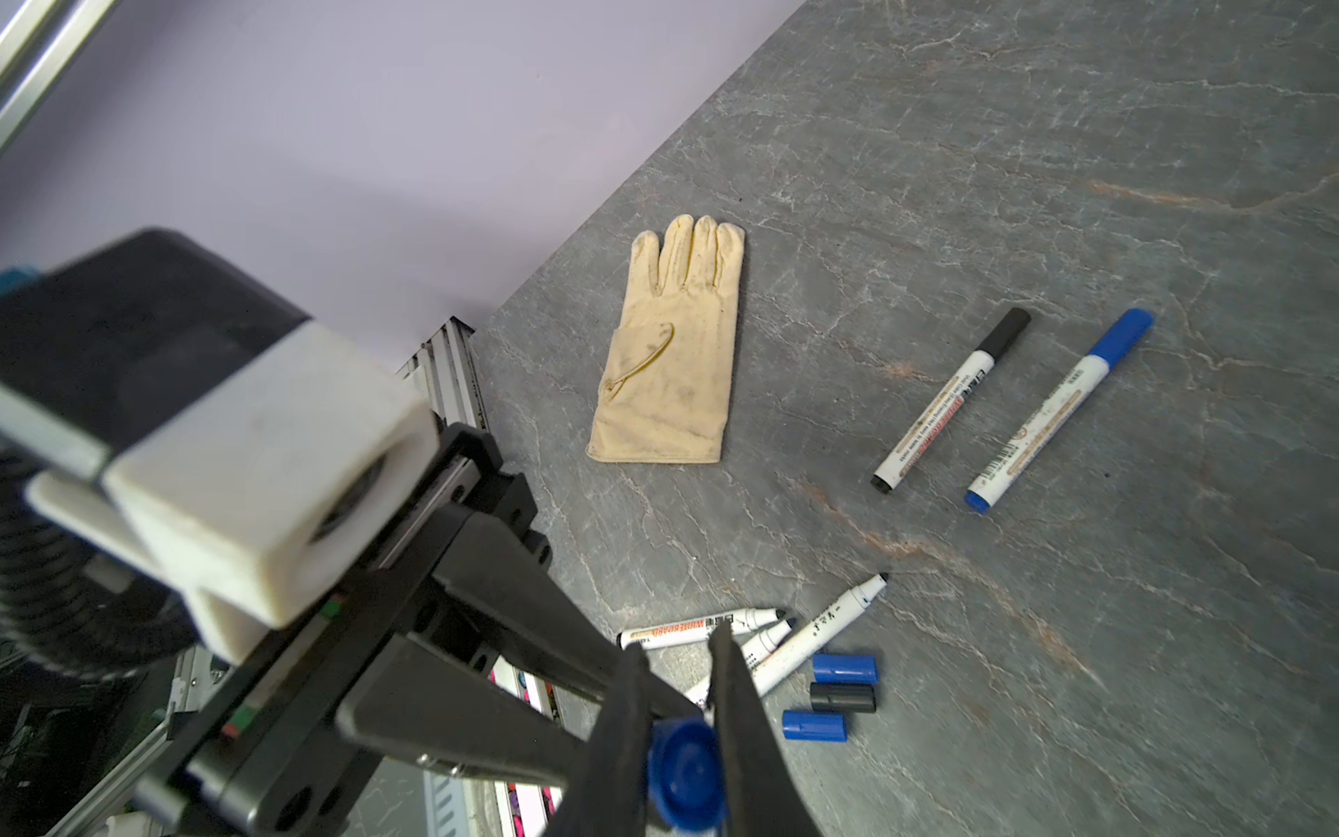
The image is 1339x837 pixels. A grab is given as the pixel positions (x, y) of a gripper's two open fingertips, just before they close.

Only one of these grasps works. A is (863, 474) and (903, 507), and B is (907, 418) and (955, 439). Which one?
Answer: B

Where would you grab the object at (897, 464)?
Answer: [[924, 390], [976, 420]]

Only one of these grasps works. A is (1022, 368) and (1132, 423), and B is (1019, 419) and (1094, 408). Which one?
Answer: A

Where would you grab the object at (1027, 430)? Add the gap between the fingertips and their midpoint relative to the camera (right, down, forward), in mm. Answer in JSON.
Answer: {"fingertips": [[1024, 397], [1089, 432]], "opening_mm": 35, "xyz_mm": [216, 6, 269]}

